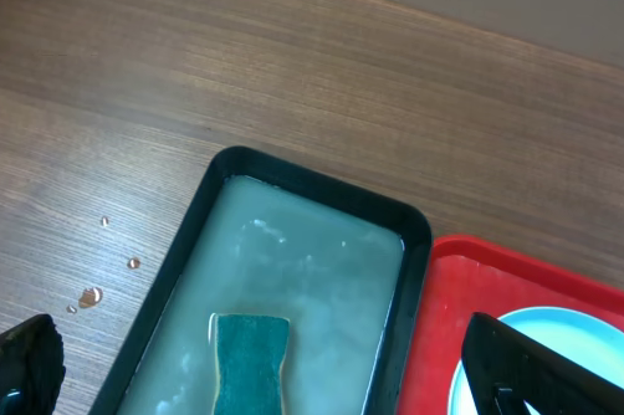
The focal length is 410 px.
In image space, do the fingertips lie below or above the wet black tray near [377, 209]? below
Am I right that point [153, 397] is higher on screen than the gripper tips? no
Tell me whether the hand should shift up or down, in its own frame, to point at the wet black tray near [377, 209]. down
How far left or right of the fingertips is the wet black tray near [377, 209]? 9.7 cm right
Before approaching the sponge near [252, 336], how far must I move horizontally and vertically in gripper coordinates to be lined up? 0.6 cm left, then 14.8 cm down
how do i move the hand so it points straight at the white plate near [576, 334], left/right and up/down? 25.3 cm right, then 17.1 cm down
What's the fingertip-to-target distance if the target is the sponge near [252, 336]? 20.7 cm
